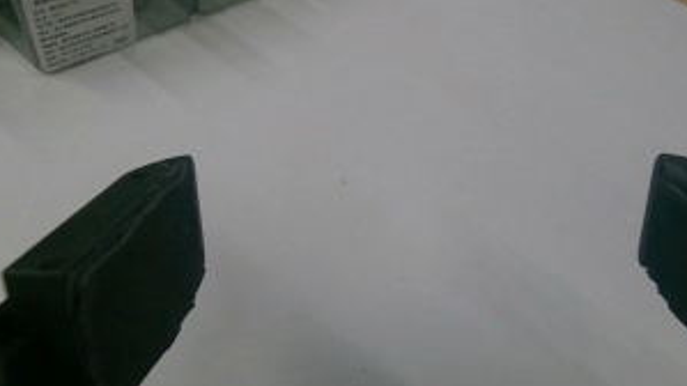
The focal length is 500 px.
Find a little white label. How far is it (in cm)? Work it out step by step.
Position in the image: (81, 19)
Opposite edges: (32, 36), (132, 9)
Size in the image = sqrt((132 - 32)**2 + (36 - 9)**2) = 104 px
True size ~ 3.3 cm
Depth = focal length * true size / size in the image = 500 * 3.3 / 104 = 15.9 cm
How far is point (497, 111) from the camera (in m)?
0.216
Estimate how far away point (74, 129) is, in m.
0.157
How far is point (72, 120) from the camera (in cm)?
15.9
